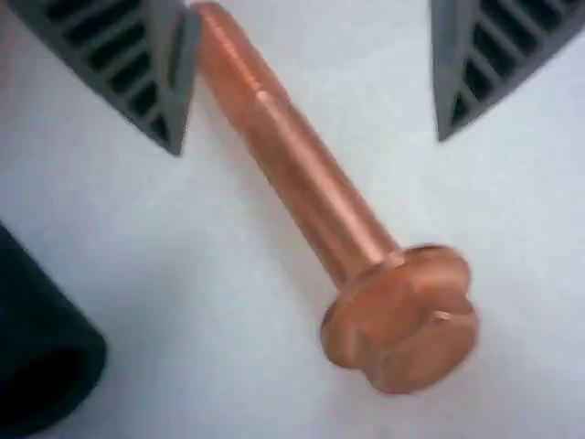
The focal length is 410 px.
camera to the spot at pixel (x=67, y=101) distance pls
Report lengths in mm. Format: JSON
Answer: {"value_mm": 140}
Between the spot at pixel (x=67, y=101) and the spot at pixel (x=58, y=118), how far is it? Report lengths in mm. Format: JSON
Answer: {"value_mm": 7}
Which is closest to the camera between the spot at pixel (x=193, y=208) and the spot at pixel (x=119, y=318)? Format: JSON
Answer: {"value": "spot at pixel (x=193, y=208)"}
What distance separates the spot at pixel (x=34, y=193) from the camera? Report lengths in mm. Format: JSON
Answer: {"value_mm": 156}
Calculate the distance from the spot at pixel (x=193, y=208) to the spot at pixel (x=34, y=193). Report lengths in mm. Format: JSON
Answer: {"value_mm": 61}
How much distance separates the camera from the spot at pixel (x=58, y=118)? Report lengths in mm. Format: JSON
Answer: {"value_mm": 143}
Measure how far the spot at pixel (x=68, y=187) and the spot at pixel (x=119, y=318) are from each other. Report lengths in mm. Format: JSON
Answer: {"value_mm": 61}
